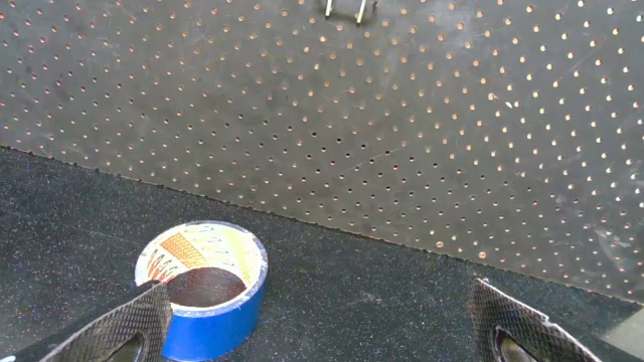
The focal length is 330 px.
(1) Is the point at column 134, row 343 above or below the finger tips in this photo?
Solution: Below.
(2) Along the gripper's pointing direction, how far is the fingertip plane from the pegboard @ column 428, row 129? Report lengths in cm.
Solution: 24.3 centimeters.
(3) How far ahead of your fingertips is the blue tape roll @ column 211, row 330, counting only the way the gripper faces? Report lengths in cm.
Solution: 6.4 centimeters.
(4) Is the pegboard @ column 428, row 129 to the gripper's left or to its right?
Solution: Right.
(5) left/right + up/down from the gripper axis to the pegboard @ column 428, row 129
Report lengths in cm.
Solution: Right: 10.3 centimeters; down: 3.3 centimeters.
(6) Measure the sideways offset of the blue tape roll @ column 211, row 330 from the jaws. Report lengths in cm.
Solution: Left: 7.0 centimeters.
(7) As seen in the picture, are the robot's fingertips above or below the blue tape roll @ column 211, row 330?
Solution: Above.
